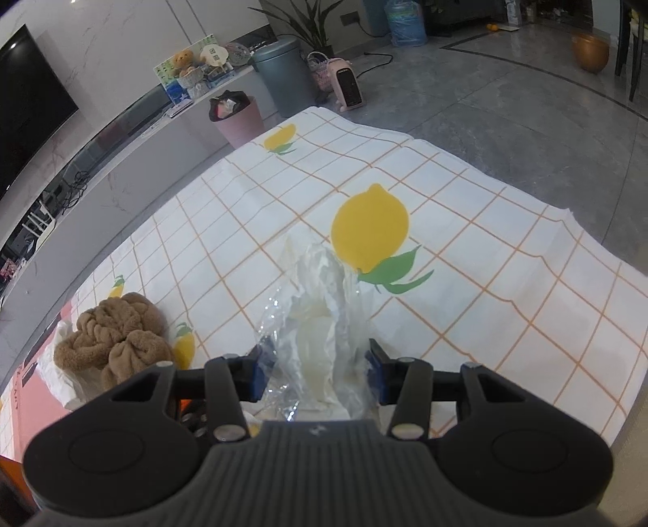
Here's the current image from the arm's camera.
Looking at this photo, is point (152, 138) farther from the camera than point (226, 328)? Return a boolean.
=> true
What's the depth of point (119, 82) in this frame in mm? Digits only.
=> 1097
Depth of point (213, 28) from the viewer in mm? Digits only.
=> 1196
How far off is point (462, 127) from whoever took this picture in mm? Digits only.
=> 957
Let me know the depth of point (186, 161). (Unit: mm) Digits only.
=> 1374
